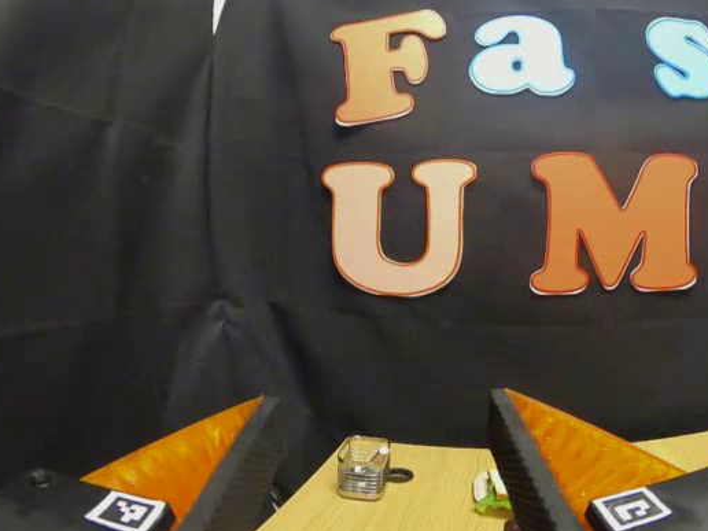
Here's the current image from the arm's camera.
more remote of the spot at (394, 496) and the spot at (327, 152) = spot at (327, 152)
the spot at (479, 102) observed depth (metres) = 0.761
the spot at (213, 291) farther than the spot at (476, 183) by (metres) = 0.168
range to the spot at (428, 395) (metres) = 0.850
